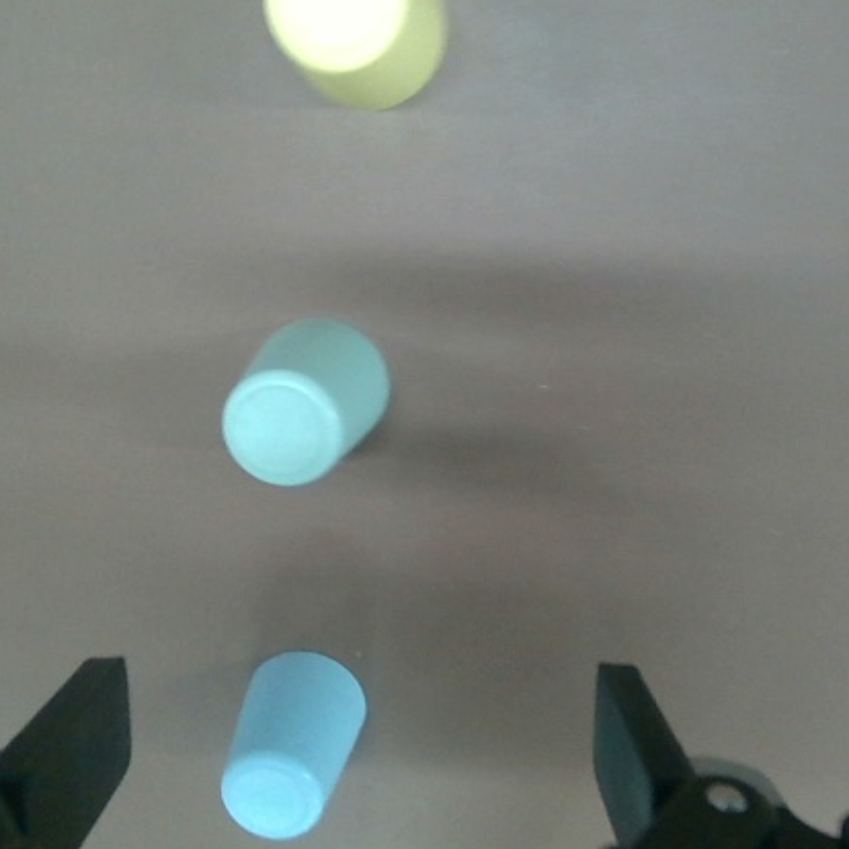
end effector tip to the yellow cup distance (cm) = 25.5
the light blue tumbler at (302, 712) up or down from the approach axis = down
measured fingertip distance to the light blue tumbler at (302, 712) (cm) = 31.8
